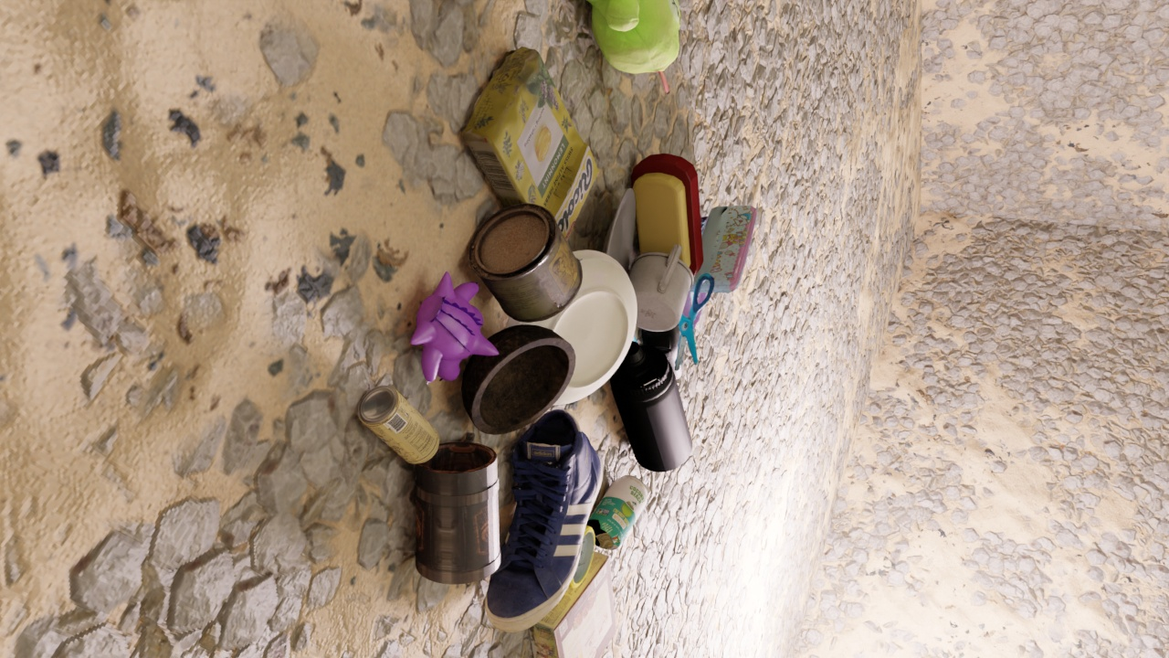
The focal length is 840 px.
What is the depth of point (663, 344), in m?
1.183
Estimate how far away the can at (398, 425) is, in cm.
72.0
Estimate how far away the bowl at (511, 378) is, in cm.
82.7
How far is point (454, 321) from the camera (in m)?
0.718
